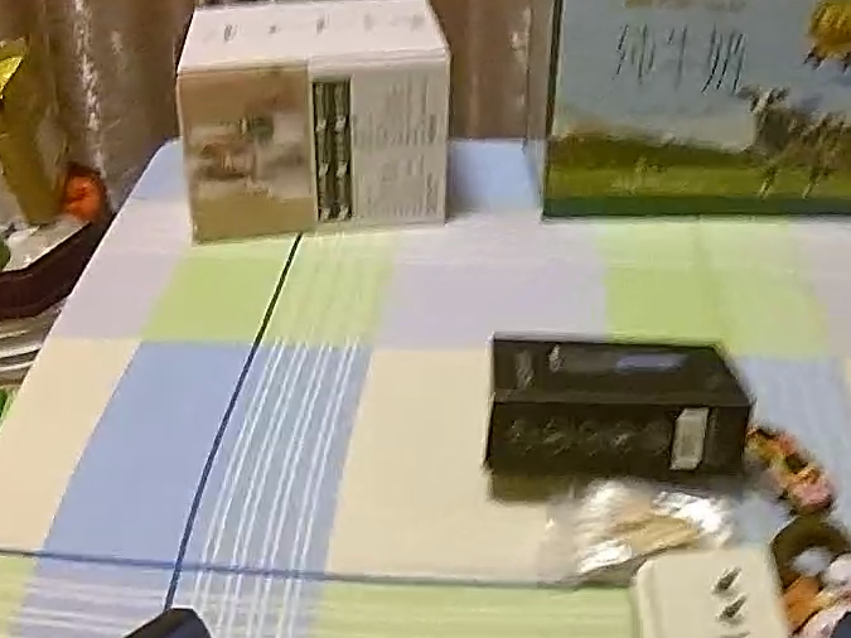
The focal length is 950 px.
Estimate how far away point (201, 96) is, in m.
0.563
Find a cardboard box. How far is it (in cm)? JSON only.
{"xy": [310, 111], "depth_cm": 58.8}
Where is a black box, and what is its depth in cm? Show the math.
Pixel: (578, 406)
Endpoints: (492, 405), (750, 413)
Apparent size = sqrt((750 - 492)**2 + (413 - 405)**2) = 258 px
Real size ~ 12.5 cm
Distance = focal length * real size / apparent size = 950 * 12.5 / 258 = 46.0 cm
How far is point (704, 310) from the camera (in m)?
0.611
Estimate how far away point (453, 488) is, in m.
0.477
